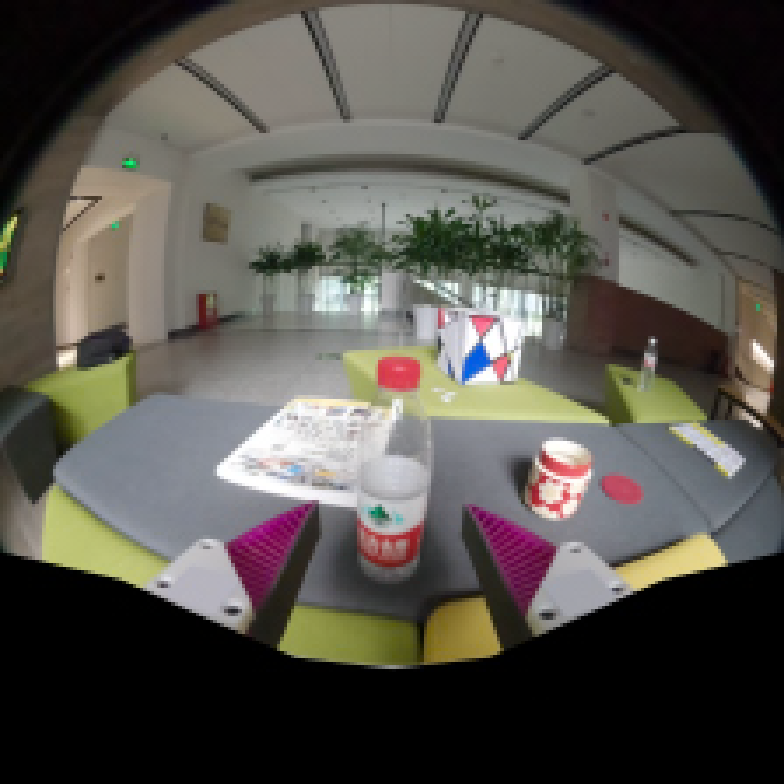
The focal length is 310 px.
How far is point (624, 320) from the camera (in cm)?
384.3
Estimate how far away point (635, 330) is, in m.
3.92
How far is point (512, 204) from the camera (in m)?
5.76
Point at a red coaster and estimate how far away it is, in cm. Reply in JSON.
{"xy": [617, 488], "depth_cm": 40.6}
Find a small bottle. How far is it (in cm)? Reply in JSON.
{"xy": [397, 446], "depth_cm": 22.2}
